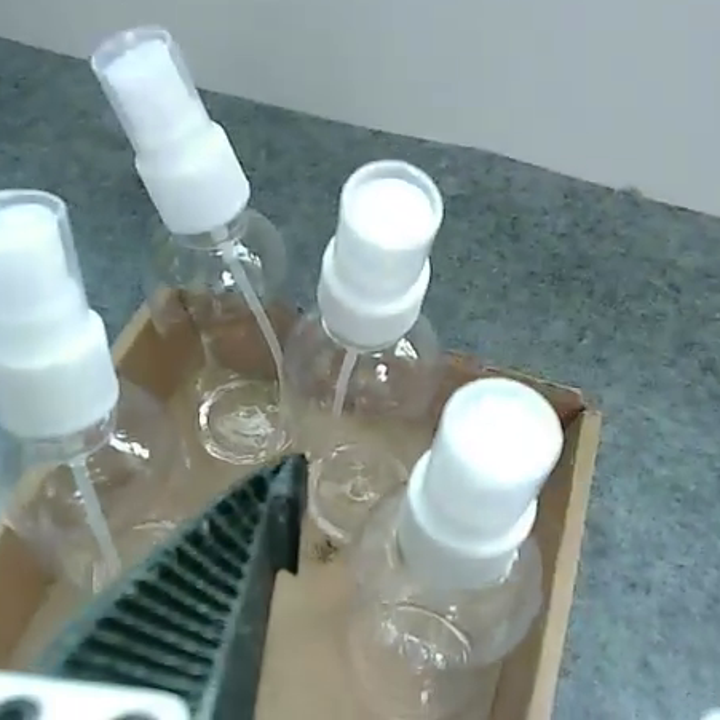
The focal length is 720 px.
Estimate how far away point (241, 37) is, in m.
0.348
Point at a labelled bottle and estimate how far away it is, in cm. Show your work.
Position in the image: (364, 361)
Opposite edges: (284, 352), (439, 351)
Size in pixels = √((439 − 284)² + (352 − 351)²) = 155 px
Physical size ≈ 3.9 cm
Depth = focal length × physical size ÷ size in pixels = 720 × 3.9 ÷ 155 = 18.1 cm
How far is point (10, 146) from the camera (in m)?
0.342
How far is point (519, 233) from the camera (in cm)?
32.5
